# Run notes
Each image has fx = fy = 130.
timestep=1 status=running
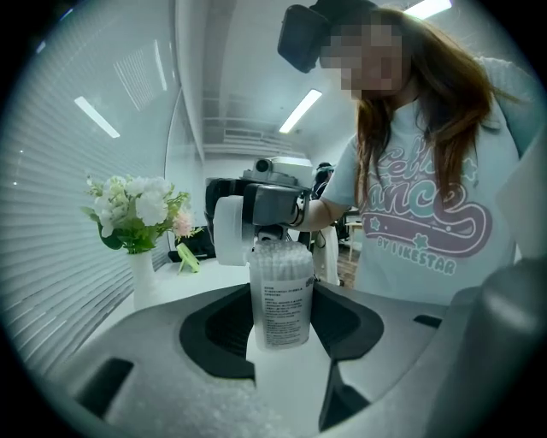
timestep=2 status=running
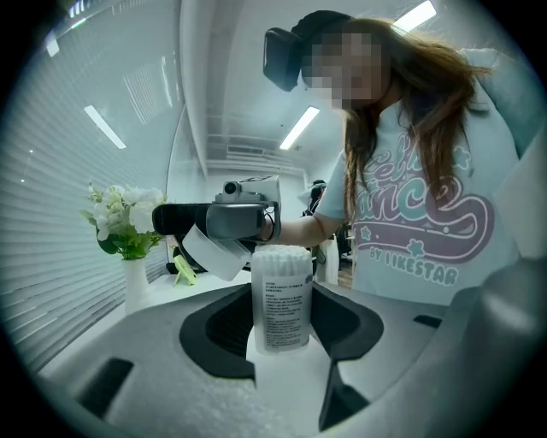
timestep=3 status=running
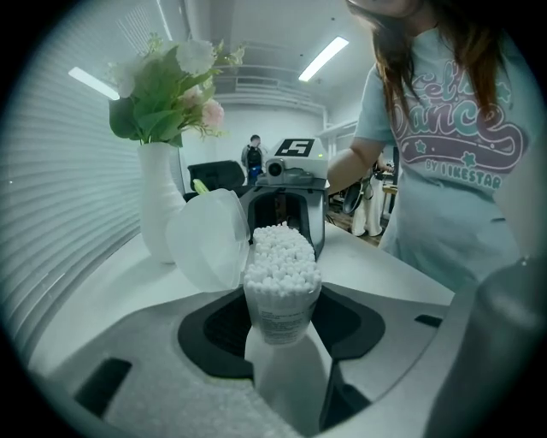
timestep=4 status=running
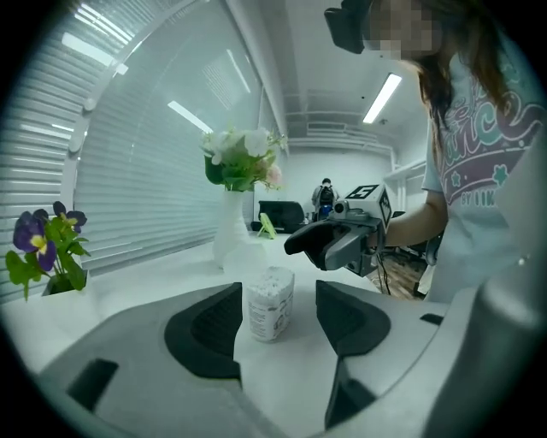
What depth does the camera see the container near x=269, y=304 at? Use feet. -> about 0.4 feet
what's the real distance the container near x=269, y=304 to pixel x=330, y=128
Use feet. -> about 10.9 feet
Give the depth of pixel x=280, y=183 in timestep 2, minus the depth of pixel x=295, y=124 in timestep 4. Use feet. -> 3.2 feet
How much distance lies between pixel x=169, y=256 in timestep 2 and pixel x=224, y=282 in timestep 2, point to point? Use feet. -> about 1.9 feet
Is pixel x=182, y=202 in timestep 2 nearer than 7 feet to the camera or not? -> yep
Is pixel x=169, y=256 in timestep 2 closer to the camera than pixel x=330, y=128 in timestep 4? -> yep
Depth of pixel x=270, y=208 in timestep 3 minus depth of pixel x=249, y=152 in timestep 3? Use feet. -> about -6.3 feet
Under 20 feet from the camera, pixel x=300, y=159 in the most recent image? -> yep
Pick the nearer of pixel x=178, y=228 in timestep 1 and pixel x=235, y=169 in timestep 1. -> pixel x=178, y=228 in timestep 1
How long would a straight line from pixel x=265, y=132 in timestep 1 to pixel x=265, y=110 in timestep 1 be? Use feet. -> about 1.8 feet
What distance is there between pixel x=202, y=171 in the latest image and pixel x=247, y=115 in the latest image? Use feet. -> about 2.3 feet
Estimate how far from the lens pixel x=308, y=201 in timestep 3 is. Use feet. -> about 0.5 feet
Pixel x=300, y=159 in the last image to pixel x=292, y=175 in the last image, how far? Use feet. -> about 1.6 feet
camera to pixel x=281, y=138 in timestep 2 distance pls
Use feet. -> about 9.6 feet
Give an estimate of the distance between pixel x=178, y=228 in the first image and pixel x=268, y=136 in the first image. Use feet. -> about 11.3 feet
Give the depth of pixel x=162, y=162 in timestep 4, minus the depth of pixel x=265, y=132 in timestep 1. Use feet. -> -8.0 feet
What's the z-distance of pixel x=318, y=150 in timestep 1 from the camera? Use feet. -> about 10.5 feet
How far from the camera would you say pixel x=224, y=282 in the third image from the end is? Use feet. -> about 1.9 feet
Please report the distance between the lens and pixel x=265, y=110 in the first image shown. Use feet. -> about 7.4 feet
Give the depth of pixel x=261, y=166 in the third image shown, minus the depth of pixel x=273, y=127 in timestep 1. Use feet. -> -2.0 feet
